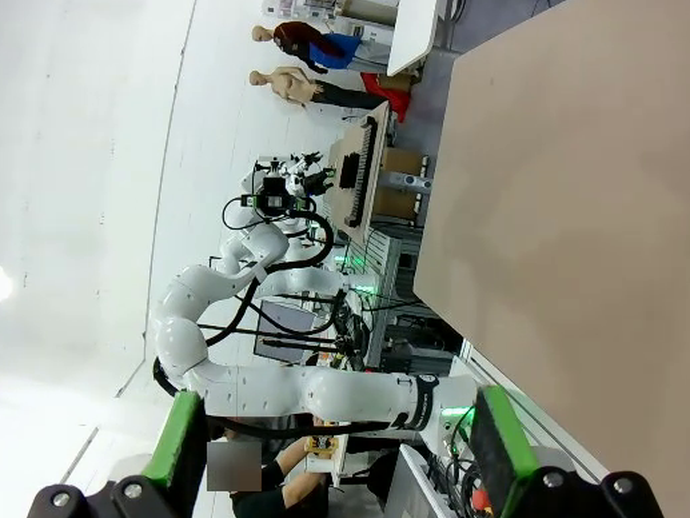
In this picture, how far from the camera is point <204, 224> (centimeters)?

Around 508.5 cm.

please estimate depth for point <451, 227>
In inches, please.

Around 40.2 in.

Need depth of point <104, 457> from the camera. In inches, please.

Around 139.6 in.

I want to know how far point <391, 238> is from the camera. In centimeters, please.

Around 218.5 cm.

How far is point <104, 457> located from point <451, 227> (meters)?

Around 3.844 m.

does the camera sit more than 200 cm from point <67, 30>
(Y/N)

Y.

